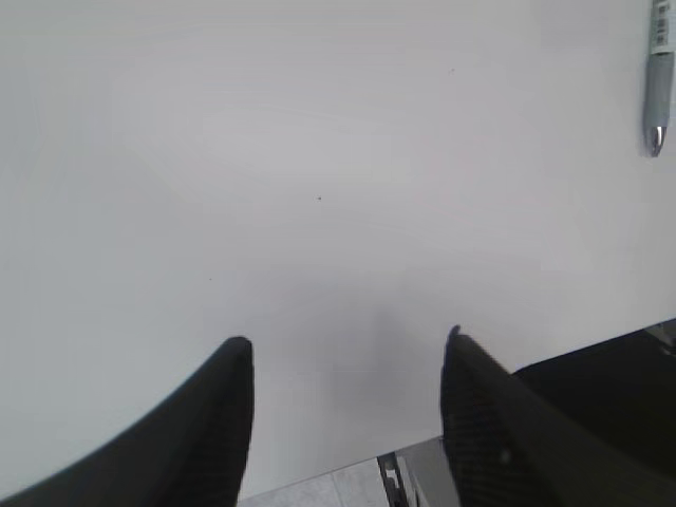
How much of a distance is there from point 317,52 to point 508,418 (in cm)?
24.9

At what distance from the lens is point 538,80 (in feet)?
0.971

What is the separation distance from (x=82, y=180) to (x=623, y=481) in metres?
0.295

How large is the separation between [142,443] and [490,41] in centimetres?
28.2

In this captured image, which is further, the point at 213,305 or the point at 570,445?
the point at 213,305

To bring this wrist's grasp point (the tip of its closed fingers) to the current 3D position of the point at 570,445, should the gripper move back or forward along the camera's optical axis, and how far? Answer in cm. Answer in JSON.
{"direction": "back", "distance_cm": 4.5}

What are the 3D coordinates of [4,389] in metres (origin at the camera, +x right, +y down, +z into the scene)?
(-0.191, 0.088, 0.300)

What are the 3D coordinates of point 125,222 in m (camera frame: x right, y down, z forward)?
(-0.120, -0.008, 0.295)

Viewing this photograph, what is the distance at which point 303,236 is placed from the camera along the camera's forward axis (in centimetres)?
29.9

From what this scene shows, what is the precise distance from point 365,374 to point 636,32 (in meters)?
0.248

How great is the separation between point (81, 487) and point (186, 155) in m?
0.247

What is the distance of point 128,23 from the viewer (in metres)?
0.287

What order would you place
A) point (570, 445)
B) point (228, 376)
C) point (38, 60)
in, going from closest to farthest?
point (570, 445), point (228, 376), point (38, 60)

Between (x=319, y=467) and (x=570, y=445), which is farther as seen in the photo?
(x=319, y=467)

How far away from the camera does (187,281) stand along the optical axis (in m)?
0.299

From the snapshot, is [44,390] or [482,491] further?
[44,390]

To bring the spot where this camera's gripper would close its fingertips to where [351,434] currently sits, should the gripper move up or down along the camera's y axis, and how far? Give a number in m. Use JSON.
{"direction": "down", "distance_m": 0.085}

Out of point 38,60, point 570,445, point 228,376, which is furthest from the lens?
point 38,60

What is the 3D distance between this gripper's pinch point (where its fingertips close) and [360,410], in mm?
200

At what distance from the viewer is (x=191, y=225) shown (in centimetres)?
29.7

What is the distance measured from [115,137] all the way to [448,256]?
0.200 m

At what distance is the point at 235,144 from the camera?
0.964ft

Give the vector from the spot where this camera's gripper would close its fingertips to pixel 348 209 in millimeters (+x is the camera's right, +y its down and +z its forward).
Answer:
(3, -47, 178)

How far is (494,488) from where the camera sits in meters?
0.088

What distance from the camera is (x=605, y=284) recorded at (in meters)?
0.307

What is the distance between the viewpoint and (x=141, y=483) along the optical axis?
2.58 inches

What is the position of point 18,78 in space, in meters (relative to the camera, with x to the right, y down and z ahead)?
(-0.175, -0.086, 0.287)
